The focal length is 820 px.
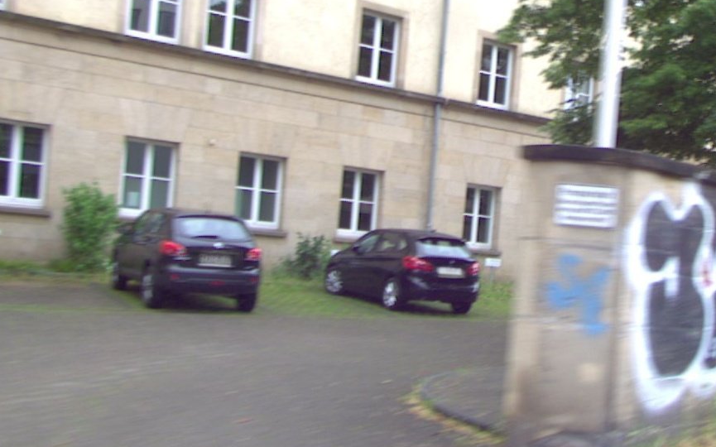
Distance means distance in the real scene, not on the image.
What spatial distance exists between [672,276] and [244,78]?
50.9 feet

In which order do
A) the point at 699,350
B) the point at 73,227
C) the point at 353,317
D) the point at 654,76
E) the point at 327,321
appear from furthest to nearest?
1. the point at 73,227
2. the point at 353,317
3. the point at 327,321
4. the point at 654,76
5. the point at 699,350

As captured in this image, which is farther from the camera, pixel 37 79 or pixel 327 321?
pixel 37 79

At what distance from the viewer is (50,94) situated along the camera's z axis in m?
17.7

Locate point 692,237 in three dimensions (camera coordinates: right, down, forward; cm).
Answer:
(216, 9, 514)

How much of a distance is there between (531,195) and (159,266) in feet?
29.6

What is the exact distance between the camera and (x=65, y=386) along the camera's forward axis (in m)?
6.92

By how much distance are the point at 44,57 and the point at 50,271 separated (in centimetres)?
433

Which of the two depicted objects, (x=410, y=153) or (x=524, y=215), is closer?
(x=524, y=215)

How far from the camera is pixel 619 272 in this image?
15.6 ft

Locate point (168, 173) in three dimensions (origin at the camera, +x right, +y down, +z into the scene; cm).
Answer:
(-423, -108, 1907)

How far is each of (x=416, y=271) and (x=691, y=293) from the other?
1033cm

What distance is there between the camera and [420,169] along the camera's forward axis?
2147 cm

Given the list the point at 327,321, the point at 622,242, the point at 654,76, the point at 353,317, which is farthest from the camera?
the point at 353,317

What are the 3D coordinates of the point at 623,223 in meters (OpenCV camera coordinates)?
(1.59, 0.00, 4.78)

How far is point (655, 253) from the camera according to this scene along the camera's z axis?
4.92 meters

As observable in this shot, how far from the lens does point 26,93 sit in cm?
1752

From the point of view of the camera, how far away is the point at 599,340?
476 centimetres

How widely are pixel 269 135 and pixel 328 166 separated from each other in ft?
5.42

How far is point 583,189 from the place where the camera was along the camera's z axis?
4.78m

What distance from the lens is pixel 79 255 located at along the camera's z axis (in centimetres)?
1718

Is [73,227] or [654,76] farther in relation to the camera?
[73,227]

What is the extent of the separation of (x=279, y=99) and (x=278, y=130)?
0.71 metres
